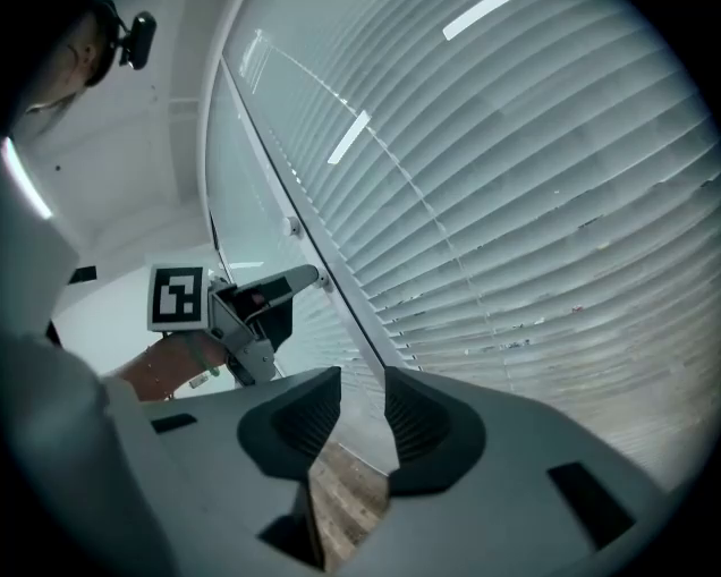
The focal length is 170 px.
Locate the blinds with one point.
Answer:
(529, 203)

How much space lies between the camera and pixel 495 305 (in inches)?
5.26

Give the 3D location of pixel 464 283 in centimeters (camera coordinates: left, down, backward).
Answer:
(-9.9, -0.4, -14.8)

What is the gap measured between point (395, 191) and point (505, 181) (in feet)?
0.332

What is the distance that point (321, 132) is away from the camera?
0.600ft

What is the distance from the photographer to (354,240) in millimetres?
224

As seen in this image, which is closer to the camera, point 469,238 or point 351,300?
point 469,238

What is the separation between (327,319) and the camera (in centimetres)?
36.4

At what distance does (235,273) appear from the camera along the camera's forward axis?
3.348 ft

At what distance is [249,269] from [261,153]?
0.544 metres

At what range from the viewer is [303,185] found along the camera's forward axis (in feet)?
0.819

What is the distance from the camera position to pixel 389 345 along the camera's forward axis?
0.249m

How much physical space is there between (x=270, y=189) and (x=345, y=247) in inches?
10.35

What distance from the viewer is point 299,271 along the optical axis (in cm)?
20.9

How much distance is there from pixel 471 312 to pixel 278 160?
38.1 centimetres

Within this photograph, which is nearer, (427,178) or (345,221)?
(427,178)

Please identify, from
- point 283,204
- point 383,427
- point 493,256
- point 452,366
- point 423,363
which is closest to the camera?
point 493,256

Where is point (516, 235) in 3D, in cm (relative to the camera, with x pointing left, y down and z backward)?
(-12.2, -4.1, -10.3)
